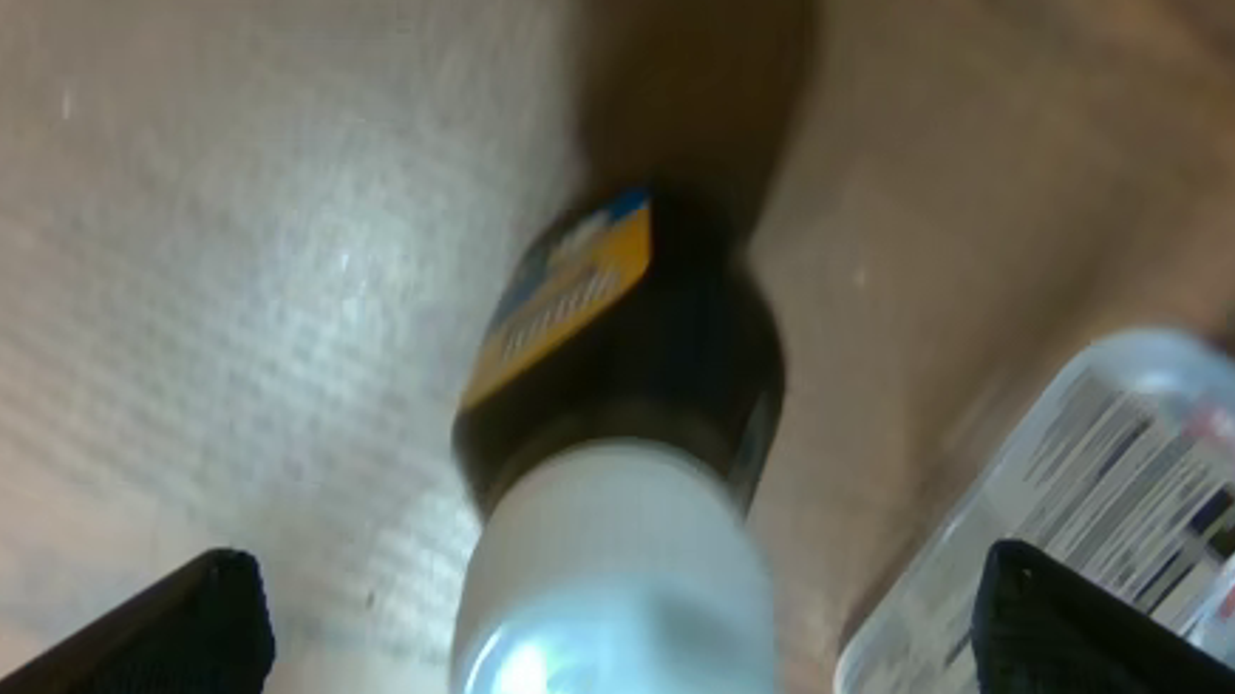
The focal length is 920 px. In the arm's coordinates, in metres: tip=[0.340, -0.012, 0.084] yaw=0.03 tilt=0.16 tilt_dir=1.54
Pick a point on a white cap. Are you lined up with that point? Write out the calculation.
White cap: pixel (613, 630)
Spot straight below the gripper: (590, 594)
Error right in the picture ≈ 0.001 m
Error up in the picture ≈ 0.010 m (measured parallel to the ground, though from here the point appears below the landing spot)
Picture right, in the arm's axes = (cos(yaw), sin(yaw)) = (cos(0.03), sin(0.03)) = (1.000, 0.030)
Picture up, in the arm's axes = (-sin(yaw), cos(yaw)) = (-0.030, 1.000)
Move = error right * picture right + error up * picture up = 0.001 * (1.000, 0.030) + 0.010 * (-0.030, 1.000) = (0.001, 0.010) m
New position = tip + move = (0.340, -0.012) + (0.001, 0.010) = (0.341, -0.002) m
Length of the move = sqrt(0.001^2 + 0.010^2) = 0.010 m
Lined up (within 0.02 m)? 0.010 < 0.02, so yes
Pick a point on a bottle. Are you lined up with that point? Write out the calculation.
Bottle: pixel (621, 406)
Spot straight below the gripper: (590, 594)
Error right in the picture ≈ 0.003 m
Error up in the picture ≈ 0.015 m
Picture right, in the arm's axes = (cos(yaw), sin(yaw)) = (cos(0.03), sin(0.03)) = (1.000, 0.030)
Picture up, in the arm's axes = (-sin(yaw), cos(yaw)) = (-0.030, 1.000)
Move = error right * picture right + error up * picture up = 0.003 * (1.000, 0.030) + 0.015 * (-0.030, 1.000) = (0.003, 0.015) m
New position = tip + move = (0.340, -0.012) + (0.003, 0.015) = (0.343, 0.003) m
Length of the move = sqrt(0.003^2 + 0.015^2) = 0.015 m
Lined up (within 0.02 m)? 0.015 < 0.02, so yes
